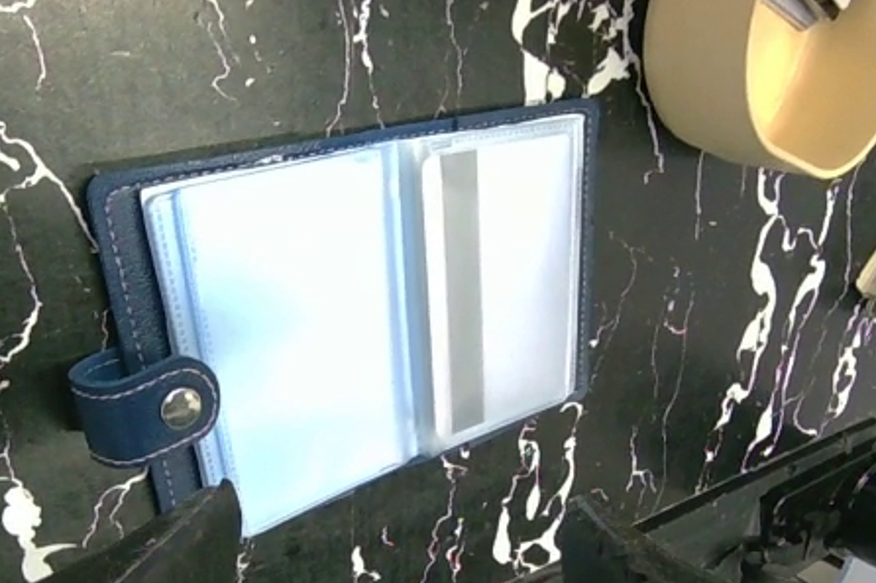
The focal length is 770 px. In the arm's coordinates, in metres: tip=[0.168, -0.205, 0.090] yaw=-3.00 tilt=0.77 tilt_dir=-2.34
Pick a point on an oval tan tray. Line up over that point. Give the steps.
Oval tan tray: at (710, 61)
Spot straight below the gripper: (250, 401)
Error right in the picture ≈ 0.144 m
Error up in the picture ≈ 0.080 m
Picture right, in the arm's axes = (cos(yaw), sin(yaw)) = (cos(-3.00), sin(-3.00)) = (-0.990, -0.141)
Picture up, in the arm's axes = (-sin(yaw), cos(yaw)) = (0.141, -0.990)
Move = error right * picture right + error up * picture up = 0.144 * (-0.990, -0.141) + 0.080 * (0.141, -0.990) = (-0.131, -0.100) m
Target = tip + move = (0.168, -0.205) + (-0.131, -0.100) = (0.037, -0.305) m
Length of the move = sqrt((-0.131)^2 + (-0.100)^2) = 0.165 m
Lined up before the move (within 0.02 m)? 0.165 >= 0.02, so no
